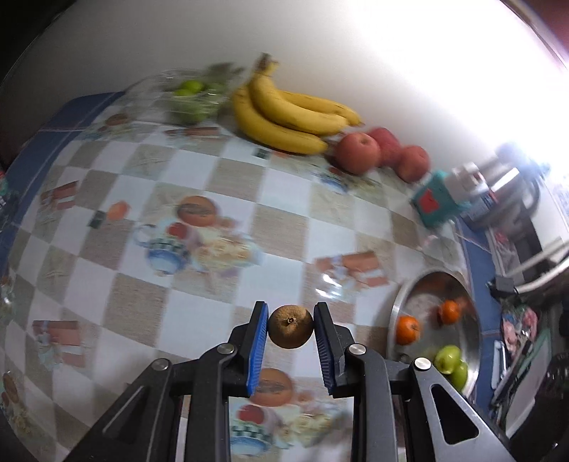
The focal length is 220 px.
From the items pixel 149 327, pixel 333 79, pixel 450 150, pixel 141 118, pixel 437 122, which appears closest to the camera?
pixel 149 327

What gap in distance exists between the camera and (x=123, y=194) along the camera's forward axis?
0.21 metres

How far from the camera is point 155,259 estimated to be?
197 mm

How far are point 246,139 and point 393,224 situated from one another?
264 millimetres

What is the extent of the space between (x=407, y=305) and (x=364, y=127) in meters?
0.35

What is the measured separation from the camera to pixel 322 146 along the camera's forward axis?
308mm

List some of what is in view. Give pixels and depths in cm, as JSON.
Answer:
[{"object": "checkered patterned cloth", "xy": [277, 220], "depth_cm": 25.6}, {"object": "small brown round fruit", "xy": [290, 330], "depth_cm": 10.7}]

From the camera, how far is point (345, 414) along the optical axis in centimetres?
18.1

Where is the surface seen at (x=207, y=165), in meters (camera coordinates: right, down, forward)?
(-0.107, -0.112, 0.260)

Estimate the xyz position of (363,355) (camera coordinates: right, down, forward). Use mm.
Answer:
(28, 39, 71)

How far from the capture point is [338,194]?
303mm

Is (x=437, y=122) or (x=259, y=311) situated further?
(x=437, y=122)

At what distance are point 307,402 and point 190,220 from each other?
0.756 feet

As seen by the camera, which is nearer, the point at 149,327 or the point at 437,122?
the point at 149,327

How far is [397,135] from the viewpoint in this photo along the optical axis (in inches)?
15.21

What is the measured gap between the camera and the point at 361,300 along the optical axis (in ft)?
0.80

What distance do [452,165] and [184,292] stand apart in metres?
0.63

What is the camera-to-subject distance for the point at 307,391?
185mm
